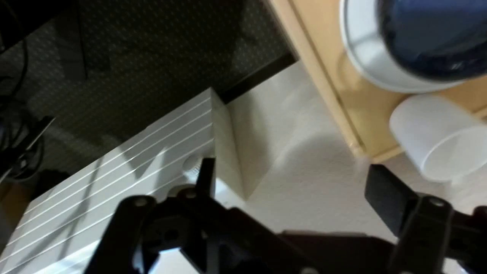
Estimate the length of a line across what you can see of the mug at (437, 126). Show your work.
True size ≈ 12.1 cm
Opposite edges: (416, 95), (470, 173)
Apparent size = √((470 − 416)² + (173 − 95)²) = 95 px
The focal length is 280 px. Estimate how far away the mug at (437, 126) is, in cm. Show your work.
Distance = focal length × true size ÷ apparent size = 280 × 12.1 ÷ 95 = 35.7 cm
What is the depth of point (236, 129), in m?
0.99
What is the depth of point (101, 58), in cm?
107.3
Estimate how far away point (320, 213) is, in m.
0.60
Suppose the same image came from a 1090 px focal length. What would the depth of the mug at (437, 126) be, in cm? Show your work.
Distance = focal length × true size ÷ apparent size = 1090 × 12.1 ÷ 95 = 138.8 cm
